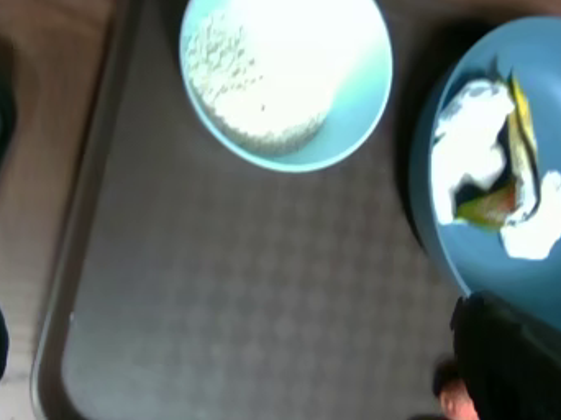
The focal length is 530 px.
- How far does the brown tray at 251,299 sit to either side of the jaws, in centimeters?
- For the brown tray at 251,299: 1.6 cm right.
- How far ahead along the tool axis is the brown tray at 251,299 from the TCP, in centimeters?
- Around 16.2 cm to go.
